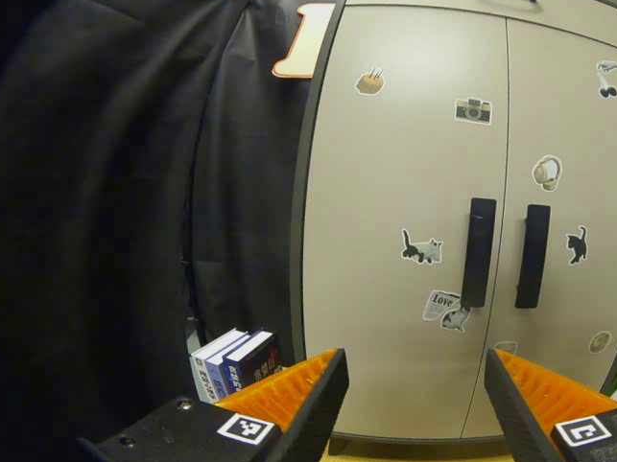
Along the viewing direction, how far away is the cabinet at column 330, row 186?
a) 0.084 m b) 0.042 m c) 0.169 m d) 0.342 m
d)
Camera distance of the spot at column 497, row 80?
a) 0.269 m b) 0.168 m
a)
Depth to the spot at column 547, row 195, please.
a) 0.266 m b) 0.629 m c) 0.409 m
a)
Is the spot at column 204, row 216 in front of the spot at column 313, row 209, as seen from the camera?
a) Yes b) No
b)
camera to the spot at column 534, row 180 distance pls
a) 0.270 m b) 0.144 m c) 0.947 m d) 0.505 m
a)
